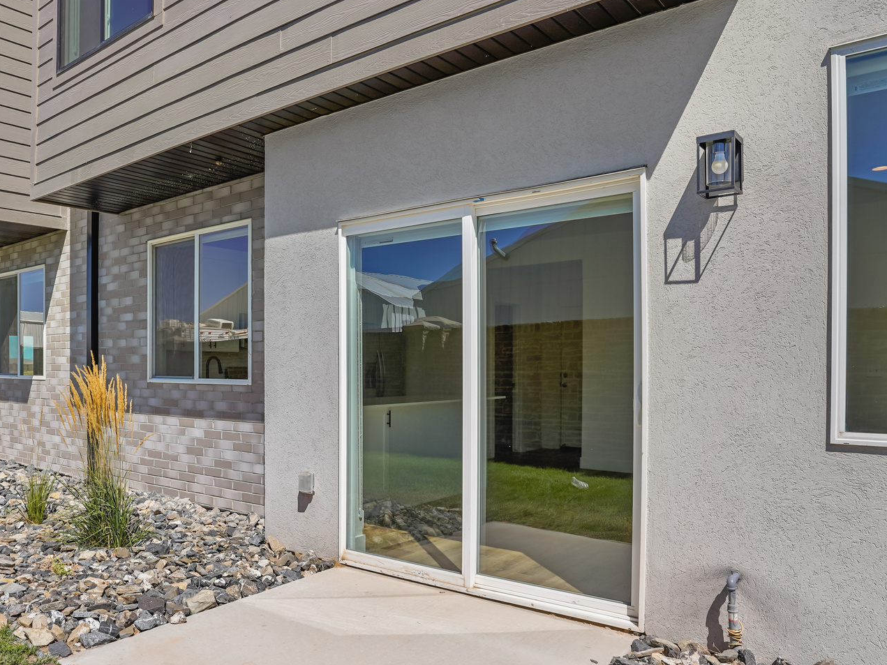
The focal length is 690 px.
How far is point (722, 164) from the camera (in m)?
3.02
